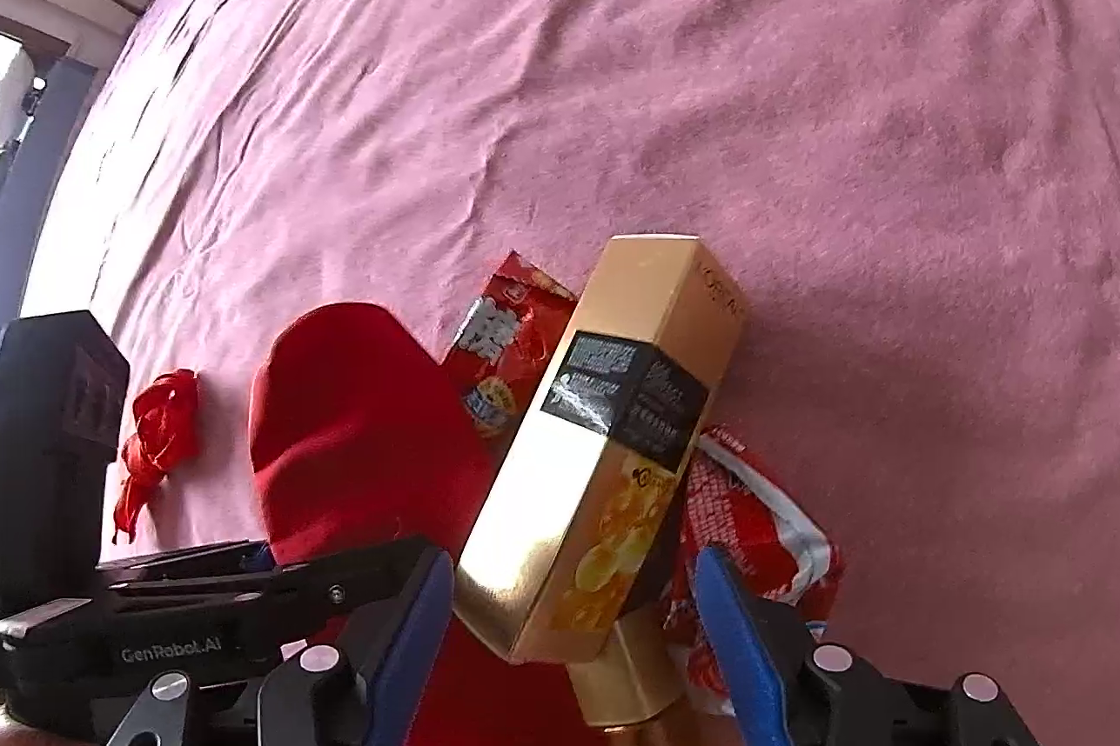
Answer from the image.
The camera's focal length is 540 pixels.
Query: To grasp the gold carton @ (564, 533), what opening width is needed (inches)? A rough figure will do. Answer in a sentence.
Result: The width across the gold carton @ (564, 533) works out to 2in.
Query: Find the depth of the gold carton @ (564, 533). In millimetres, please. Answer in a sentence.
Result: The distance from the camera to the gold carton @ (564, 533) is 132mm.
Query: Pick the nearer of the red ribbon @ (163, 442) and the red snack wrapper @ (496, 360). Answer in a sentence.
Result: Of the red ribbon @ (163, 442) and the red snack wrapper @ (496, 360), the shallower in depth is the red snack wrapper.
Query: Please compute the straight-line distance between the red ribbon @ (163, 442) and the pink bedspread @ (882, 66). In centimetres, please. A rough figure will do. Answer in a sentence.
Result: A string stretched from the red ribbon @ (163, 442) to the pink bedspread @ (882, 66) would measure 44cm.
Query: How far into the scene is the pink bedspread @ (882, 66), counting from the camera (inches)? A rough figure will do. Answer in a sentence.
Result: The camera sees the pink bedspread @ (882, 66) at a depth of 6in.
